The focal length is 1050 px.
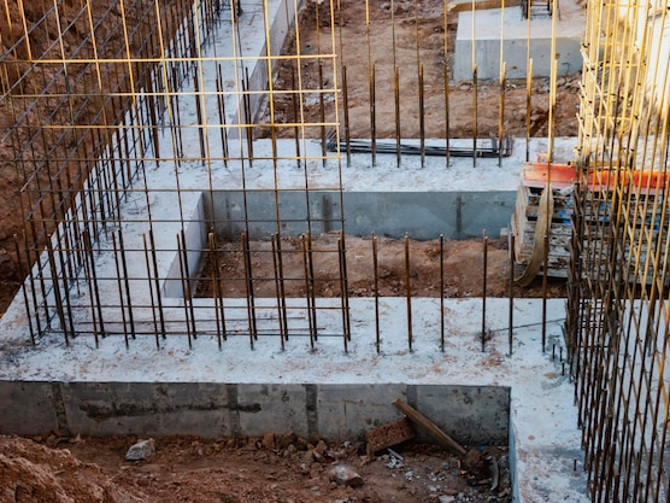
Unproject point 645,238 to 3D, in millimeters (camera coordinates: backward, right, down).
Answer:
(-6498, 1919, -82)

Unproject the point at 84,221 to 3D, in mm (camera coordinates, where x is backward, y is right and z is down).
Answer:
(-6239, -1495, -180)

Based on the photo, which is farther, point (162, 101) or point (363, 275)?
point (162, 101)

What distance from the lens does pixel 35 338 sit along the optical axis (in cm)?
635

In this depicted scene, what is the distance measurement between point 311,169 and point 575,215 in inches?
128

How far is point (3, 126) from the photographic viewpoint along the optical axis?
31.0ft

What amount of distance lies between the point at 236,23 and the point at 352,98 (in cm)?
164

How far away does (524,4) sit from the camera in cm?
1204

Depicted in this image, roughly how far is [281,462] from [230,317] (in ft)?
3.46

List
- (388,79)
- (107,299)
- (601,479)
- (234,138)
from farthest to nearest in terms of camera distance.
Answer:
(388,79) > (234,138) > (107,299) > (601,479)

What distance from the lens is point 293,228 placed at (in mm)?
8293

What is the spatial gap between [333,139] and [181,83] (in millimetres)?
1916

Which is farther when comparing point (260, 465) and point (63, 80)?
point (63, 80)

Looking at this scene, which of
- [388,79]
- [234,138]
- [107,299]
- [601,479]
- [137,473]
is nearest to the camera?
[601,479]

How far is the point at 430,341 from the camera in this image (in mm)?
6101

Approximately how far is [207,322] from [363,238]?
2.03m

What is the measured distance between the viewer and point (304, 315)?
21.6ft

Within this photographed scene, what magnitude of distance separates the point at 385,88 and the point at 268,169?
3.30 meters

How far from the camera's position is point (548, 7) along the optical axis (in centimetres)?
1192

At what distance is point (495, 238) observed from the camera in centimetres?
801

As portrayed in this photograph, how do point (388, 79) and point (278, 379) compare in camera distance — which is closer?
point (278, 379)

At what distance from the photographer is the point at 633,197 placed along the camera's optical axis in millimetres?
6461

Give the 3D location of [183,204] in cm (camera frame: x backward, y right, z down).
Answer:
(-798, -116, -36)
